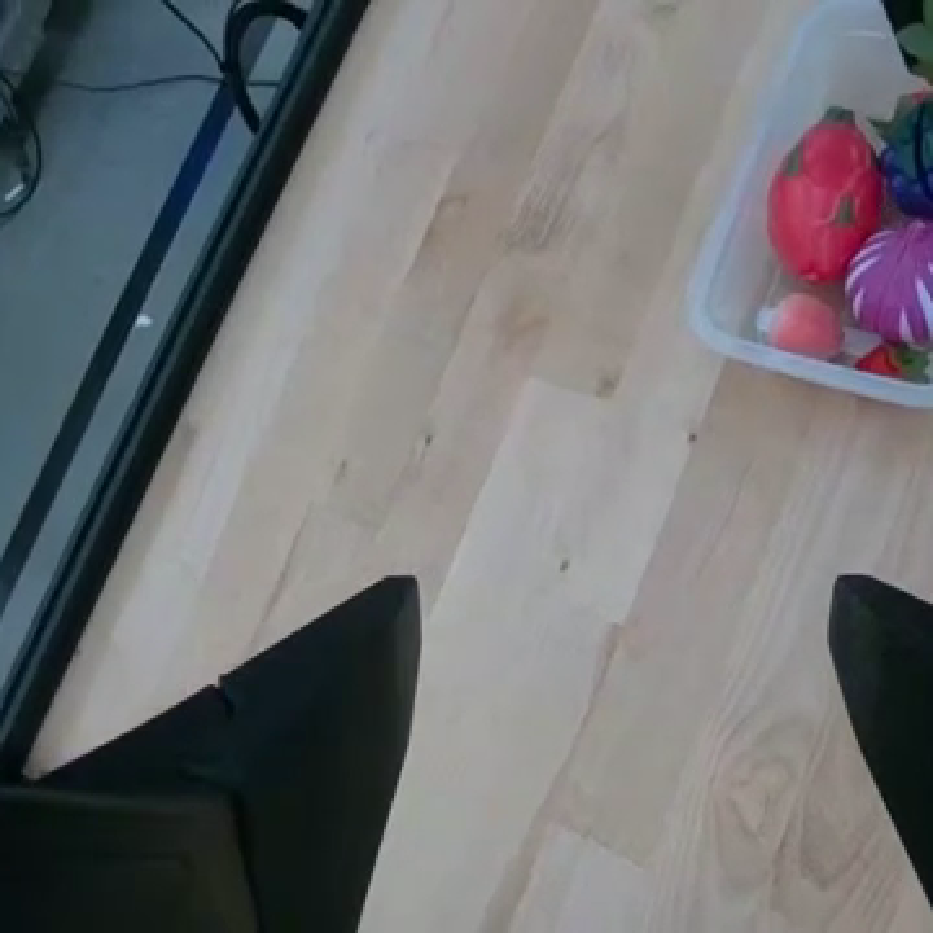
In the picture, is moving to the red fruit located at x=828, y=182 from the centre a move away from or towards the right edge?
towards

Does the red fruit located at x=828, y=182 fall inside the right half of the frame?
yes

